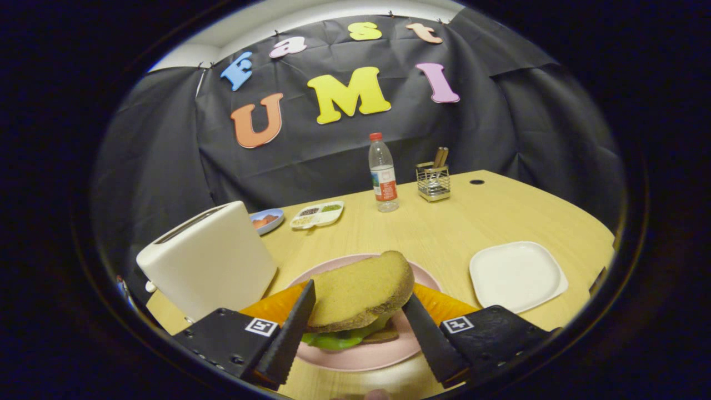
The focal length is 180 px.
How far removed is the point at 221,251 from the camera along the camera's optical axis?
0.169 meters

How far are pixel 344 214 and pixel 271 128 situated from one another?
64.9 cm

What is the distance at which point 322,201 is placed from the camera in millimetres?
727

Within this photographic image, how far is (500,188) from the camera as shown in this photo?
442 mm

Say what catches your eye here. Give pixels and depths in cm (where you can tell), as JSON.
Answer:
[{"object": "white square tray", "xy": [516, 275]}, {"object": "white divided dish", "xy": [318, 215], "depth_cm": 54.0}, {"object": "leafy greens", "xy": [336, 340]}, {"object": "small blue dish", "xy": [266, 219]}, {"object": "brown bread slice", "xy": [361, 289]}, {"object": "water bottle", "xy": [383, 178]}]

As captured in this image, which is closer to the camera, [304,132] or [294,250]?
[294,250]

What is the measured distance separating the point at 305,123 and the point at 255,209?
0.580m

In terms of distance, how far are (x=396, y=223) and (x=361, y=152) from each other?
50.5cm

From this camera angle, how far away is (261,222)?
0.553 m

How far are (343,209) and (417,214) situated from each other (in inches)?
10.01

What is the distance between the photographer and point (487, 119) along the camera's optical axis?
2.198ft

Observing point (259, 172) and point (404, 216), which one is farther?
point (259, 172)

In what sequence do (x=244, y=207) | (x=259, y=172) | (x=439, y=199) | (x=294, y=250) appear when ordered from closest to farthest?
(x=244, y=207) → (x=294, y=250) → (x=439, y=199) → (x=259, y=172)

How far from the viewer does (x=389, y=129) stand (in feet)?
2.525

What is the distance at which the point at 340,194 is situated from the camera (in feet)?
2.825

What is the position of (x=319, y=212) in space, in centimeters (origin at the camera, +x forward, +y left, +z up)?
(55.9, 13.0, -3.5)

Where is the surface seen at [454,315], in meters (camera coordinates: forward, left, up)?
(0.075, -0.056, -0.077)

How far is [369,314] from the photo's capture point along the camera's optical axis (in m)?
0.095
